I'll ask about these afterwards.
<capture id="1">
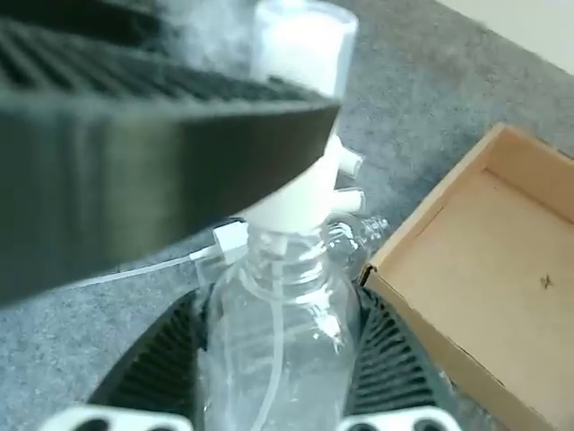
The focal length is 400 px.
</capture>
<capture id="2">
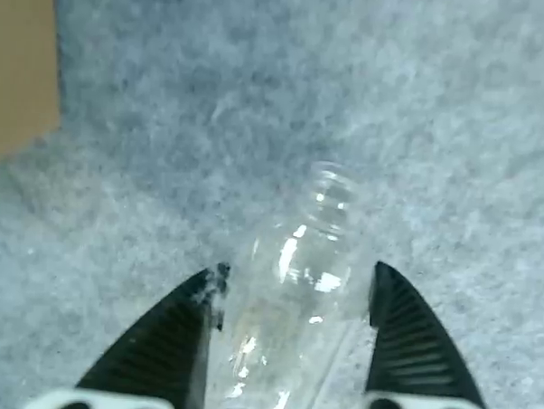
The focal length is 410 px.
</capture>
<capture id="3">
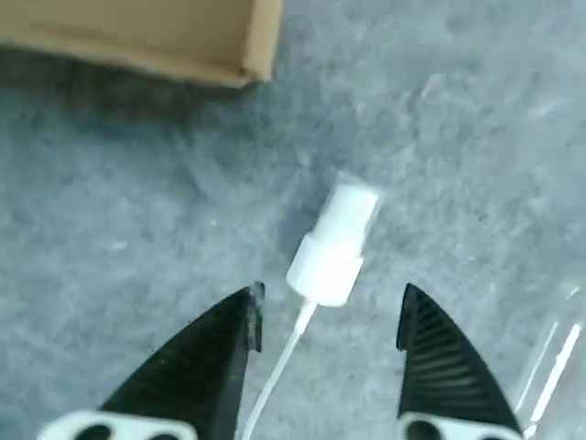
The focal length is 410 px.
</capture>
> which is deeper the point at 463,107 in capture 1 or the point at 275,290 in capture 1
point at 463,107 in capture 1
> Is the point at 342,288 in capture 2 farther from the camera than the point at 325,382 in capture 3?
no
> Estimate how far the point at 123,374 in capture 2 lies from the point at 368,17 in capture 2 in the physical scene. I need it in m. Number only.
0.100
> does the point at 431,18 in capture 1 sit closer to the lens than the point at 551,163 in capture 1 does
no
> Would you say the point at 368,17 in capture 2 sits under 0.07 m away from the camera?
no
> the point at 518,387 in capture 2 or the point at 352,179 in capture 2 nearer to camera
point at 352,179 in capture 2
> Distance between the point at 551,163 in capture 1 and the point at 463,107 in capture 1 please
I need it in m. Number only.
0.097
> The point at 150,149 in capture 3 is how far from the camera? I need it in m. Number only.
0.143
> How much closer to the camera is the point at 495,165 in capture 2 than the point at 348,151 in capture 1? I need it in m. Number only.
0.168
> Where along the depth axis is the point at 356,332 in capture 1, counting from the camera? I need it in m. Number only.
0.106
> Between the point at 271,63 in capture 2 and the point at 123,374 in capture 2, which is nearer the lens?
point at 123,374 in capture 2
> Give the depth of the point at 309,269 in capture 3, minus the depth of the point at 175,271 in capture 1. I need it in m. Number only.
-0.102
